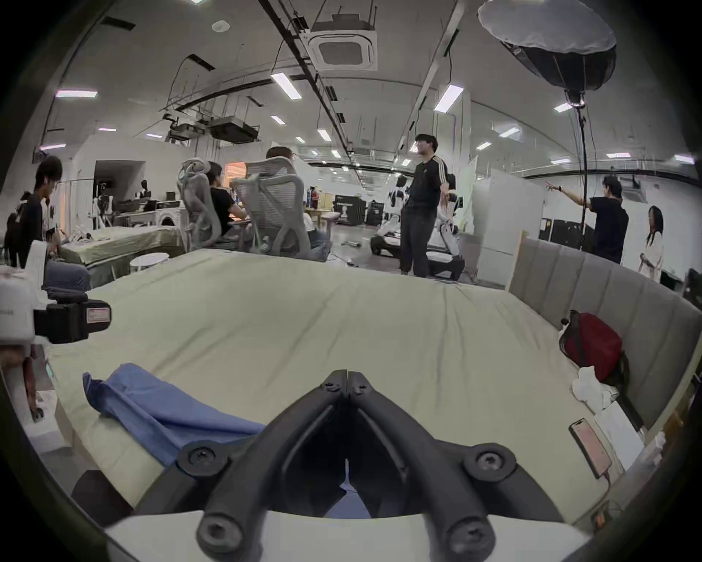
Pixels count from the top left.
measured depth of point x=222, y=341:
0.39 meters
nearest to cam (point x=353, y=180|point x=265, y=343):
point x=265, y=343
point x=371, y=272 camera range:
1.06 meters
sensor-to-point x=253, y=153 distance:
5.77 meters
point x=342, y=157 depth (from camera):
7.39 meters
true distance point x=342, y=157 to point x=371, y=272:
8.02 meters
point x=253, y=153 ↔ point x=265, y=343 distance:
7.68 meters
